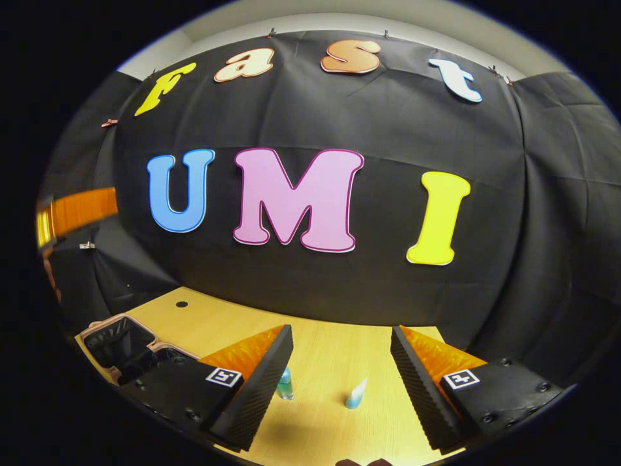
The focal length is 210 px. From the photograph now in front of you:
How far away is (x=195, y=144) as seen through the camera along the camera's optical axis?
55.9cm

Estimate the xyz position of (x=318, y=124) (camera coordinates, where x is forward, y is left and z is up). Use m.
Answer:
(0.505, -0.011, 0.339)

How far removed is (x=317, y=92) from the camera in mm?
487

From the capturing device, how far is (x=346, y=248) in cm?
56.3

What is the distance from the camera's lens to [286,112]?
0.510m

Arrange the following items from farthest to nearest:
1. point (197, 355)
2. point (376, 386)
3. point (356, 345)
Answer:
1. point (356, 345)
2. point (197, 355)
3. point (376, 386)

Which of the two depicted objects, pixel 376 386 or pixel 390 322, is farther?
pixel 390 322

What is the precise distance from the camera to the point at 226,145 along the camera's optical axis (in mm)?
552

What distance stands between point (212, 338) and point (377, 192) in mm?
705

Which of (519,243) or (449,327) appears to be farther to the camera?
(449,327)

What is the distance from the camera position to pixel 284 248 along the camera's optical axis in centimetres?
59.7

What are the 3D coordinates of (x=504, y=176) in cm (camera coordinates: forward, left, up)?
(43.1, -62.0, 22.3)

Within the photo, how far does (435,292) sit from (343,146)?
573 mm

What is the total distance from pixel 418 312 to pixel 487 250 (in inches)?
13.23

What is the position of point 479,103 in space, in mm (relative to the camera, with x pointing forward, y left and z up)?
(392, -543, 522)

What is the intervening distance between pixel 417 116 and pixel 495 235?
496 mm

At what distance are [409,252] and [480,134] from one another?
509 mm

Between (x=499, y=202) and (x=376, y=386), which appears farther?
(x=499, y=202)

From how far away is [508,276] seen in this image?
0.485 m

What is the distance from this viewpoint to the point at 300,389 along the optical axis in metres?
0.368

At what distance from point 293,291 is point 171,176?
61.7 cm

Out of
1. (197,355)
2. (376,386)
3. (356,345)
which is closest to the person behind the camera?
(376,386)

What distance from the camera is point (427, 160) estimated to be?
1.563 ft
